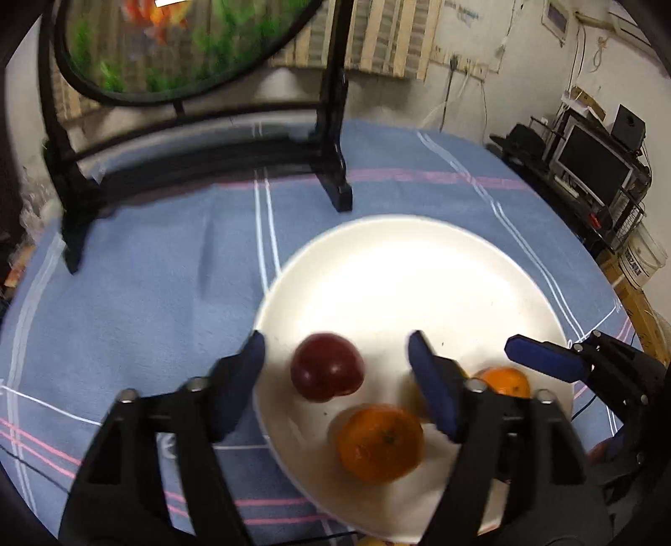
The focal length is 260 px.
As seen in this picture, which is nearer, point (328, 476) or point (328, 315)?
point (328, 476)

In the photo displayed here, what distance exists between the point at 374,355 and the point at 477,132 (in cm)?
128.1

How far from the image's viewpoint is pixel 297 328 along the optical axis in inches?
6.45

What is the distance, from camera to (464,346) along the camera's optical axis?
0.591ft

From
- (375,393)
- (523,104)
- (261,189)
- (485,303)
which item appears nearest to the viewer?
(375,393)

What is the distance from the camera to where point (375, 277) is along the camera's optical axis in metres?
0.21

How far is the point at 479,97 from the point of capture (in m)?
0.86

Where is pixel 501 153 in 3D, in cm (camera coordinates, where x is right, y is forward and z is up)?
(82.7, 99.9, 55.7)

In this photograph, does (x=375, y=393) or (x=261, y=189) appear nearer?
(x=375, y=393)

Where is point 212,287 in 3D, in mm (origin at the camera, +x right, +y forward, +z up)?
(-98, 189, -17)

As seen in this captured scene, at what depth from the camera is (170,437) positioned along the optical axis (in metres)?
0.11

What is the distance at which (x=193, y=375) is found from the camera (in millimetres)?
145

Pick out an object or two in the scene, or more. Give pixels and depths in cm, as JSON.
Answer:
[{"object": "tabletop", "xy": [147, 294], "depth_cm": 17.6}, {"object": "red plum", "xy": [326, 366], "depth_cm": 12.4}]

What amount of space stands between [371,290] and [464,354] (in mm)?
92

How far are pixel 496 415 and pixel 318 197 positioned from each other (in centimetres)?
28.0

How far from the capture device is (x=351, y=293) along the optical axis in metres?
0.20

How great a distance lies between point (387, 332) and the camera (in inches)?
7.24

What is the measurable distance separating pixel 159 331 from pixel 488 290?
0.29 meters
